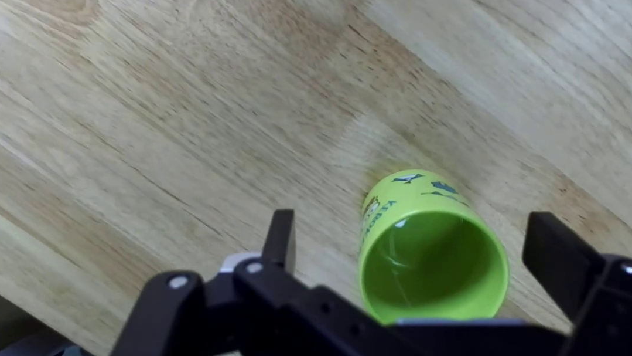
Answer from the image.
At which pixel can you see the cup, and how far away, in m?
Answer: (435,266), 0.328 m
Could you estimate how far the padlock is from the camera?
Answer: This photo doesn't show any padlock.
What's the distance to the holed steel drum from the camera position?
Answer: The camera can't see the holed steel drum from here.
